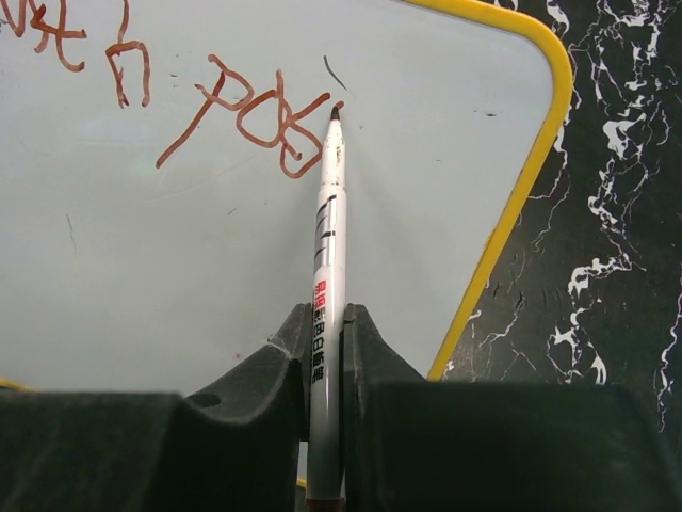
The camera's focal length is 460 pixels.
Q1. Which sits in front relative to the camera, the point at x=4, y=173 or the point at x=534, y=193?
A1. the point at x=4, y=173

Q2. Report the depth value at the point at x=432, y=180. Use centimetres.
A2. around 17.1 cm

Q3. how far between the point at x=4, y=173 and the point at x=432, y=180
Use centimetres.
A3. around 19.6 cm

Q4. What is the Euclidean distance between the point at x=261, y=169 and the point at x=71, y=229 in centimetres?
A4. around 10.9 cm

